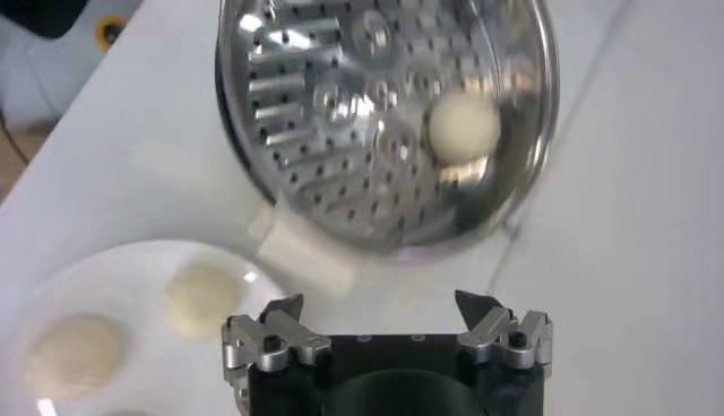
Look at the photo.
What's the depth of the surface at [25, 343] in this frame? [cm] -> That's 36.9 centimeters.
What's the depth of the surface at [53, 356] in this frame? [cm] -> That's 38.4 centimeters.
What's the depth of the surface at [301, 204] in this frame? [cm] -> That's 33.5 centimeters.
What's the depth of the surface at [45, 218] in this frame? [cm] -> That's 38.4 centimeters.
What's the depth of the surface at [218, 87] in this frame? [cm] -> That's 29.2 centimeters.
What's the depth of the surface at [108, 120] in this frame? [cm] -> That's 40.0 centimeters.
